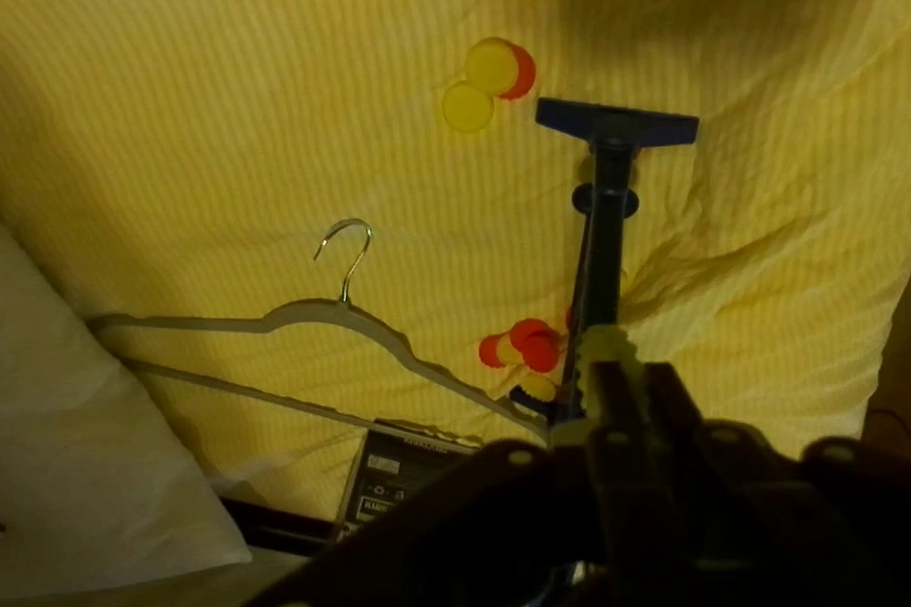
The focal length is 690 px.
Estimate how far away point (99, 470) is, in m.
0.54
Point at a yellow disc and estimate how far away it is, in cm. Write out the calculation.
Pixel: (464, 102)
Endpoints: (444, 95), (488, 123)
Size in pixels = sqrt((488 - 444)^2 + (123 - 95)^2) = 52 px
Real size: about 3.1 cm
Distance = focal length * real size / size in pixels = 690 * 3.1 / 52 = 41.1 cm
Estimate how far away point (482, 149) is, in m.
0.45
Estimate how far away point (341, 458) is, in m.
0.67
